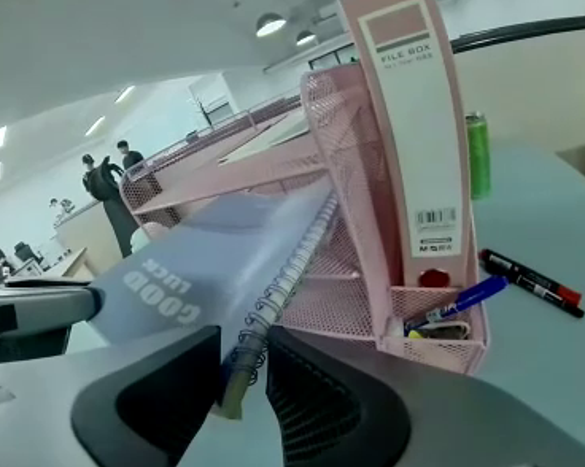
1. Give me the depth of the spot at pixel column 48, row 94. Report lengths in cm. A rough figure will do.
147 cm
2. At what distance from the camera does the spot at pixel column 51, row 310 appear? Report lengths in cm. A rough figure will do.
11 cm
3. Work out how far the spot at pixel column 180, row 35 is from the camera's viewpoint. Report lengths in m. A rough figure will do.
2.62 m
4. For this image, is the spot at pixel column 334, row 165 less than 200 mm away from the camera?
yes
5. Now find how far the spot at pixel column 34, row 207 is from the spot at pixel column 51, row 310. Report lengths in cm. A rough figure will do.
664 cm
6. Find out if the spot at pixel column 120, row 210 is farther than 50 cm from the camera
yes
